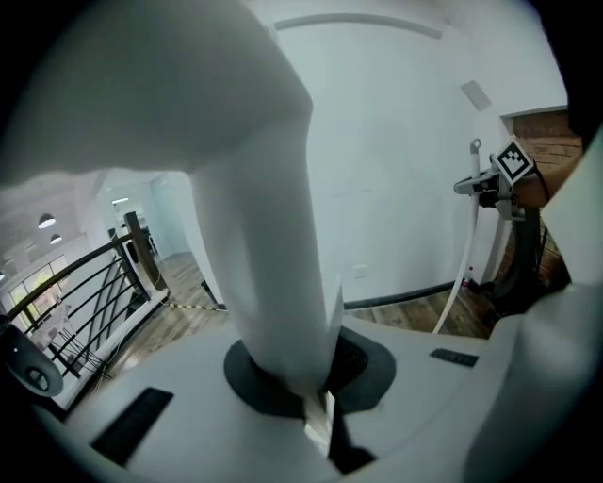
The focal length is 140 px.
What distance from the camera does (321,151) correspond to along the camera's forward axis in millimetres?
689

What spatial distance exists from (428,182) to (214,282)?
177.5 cm

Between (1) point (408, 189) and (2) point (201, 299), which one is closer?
(1) point (408, 189)

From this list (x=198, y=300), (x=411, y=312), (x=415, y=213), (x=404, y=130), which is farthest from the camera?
(x=198, y=300)

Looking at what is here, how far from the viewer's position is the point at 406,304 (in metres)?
0.939

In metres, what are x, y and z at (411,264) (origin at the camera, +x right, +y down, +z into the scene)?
(0.766, 0.171, 0.859)

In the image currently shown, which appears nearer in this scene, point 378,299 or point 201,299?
point 378,299

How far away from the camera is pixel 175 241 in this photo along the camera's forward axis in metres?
3.522

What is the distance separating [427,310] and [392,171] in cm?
104.6

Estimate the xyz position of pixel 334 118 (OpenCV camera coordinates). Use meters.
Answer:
(0.165, -0.652, 0.613)

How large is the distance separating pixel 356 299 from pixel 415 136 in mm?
1163

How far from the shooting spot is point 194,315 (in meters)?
1.187

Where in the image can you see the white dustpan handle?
(473, 226)

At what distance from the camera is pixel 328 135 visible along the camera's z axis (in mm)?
652

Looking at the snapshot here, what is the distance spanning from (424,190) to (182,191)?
1.649m

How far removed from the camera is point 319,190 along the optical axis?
0.766 metres

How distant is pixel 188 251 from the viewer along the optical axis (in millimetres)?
3542

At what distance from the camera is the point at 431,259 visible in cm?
82.9
